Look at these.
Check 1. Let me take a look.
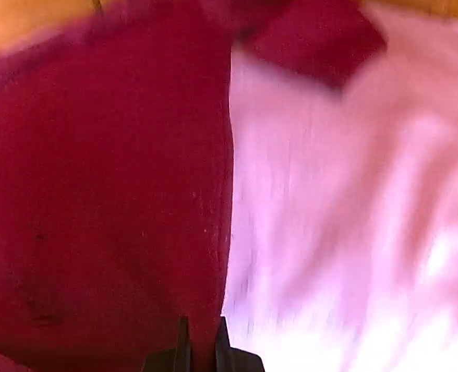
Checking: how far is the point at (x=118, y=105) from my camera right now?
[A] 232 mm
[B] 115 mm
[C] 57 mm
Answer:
A
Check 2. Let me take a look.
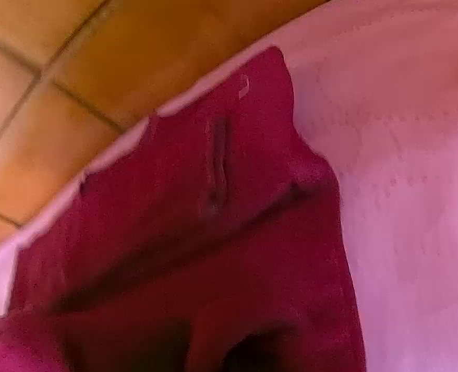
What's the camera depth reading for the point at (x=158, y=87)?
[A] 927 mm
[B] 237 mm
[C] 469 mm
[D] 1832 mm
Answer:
C
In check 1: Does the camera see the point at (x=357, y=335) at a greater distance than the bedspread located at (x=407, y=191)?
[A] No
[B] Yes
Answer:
A
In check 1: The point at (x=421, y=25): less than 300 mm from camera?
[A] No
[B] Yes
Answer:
A
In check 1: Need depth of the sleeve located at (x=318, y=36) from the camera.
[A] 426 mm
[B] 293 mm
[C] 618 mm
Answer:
B
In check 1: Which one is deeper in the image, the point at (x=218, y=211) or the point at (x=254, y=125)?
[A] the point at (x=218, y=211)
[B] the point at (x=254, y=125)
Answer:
B
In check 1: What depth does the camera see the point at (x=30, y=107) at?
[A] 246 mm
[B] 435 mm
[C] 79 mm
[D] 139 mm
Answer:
A
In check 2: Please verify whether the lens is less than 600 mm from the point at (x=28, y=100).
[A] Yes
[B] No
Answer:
A
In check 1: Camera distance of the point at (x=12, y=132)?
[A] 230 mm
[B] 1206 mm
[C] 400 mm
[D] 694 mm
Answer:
A
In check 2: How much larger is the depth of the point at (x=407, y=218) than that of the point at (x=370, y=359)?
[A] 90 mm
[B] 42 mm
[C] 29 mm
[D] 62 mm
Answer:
C
